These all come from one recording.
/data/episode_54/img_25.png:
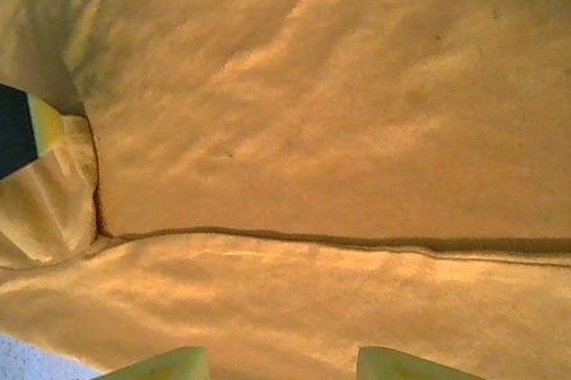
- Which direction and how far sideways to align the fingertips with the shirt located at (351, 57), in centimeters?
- 3.1 cm to the right
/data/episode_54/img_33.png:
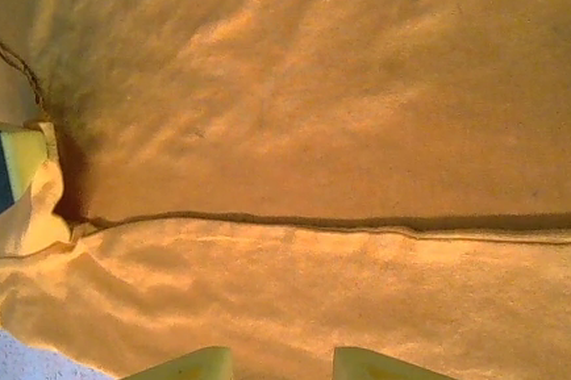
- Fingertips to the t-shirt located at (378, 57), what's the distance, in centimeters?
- 13.3 cm
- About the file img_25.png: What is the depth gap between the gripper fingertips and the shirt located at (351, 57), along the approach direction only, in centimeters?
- 15.5 cm
